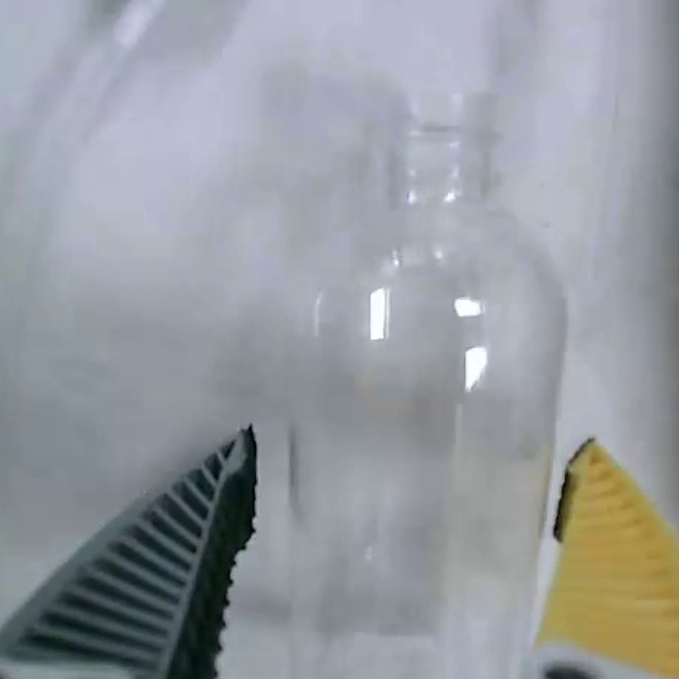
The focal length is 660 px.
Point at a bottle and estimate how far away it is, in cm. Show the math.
Pixel: (426, 376)
Edges: (294, 390), (555, 414)
Size in pixels = √((555 − 294)² + (414 − 390)²) = 262 px
True size ≈ 5.3 cm
Depth = focal length × true size / size in pixels = 660 × 5.3 / 262 = 13.4 cm
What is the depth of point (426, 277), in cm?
13.1
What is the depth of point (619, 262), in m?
0.131
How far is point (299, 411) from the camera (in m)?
0.138
